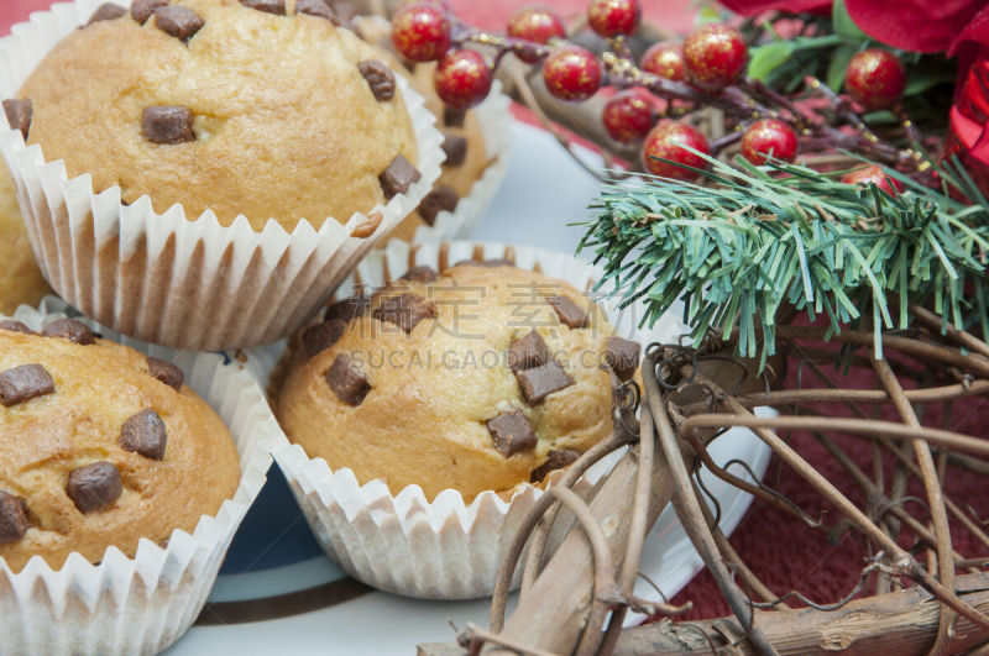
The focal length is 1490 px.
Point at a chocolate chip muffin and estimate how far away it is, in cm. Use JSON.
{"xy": [456, 379], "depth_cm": 25.1}
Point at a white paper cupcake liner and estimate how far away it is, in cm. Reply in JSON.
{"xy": [408, 517], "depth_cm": 24.4}
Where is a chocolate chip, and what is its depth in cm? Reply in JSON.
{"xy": [406, 310], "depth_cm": 26.2}
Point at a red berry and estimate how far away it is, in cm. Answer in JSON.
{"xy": [674, 150], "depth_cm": 26.2}
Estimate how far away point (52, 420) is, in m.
0.23
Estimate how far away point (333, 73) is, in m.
0.26
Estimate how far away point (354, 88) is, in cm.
26.5
